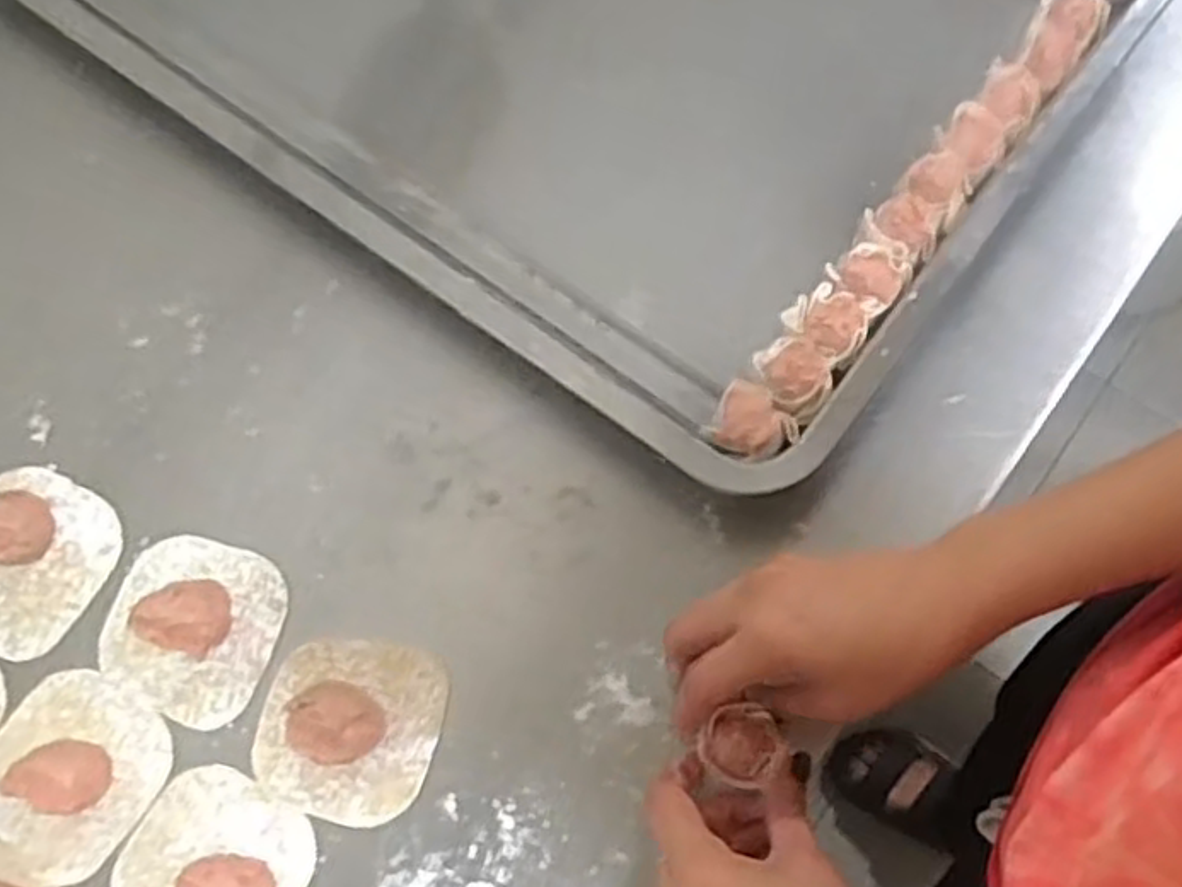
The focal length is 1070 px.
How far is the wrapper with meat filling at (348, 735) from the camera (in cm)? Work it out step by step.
Edges: (253, 737), (440, 737)
True span ≈ 8.1 cm
Span in pixels = 440 - 253 = 187 px
Depth = focal length × true span / span in pixels = 1070 × 8.1 / 187 = 46.3 cm
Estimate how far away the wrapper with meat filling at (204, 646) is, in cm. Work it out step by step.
Edges: (247, 550), (174, 724)
True span ≈ 8.4 cm
Span in pixels = √((247 - 174)² + (724 - 550)²) = 189 px
Depth = focal length × true span / span in pixels = 1070 × 8.4 / 189 = 47.6 cm
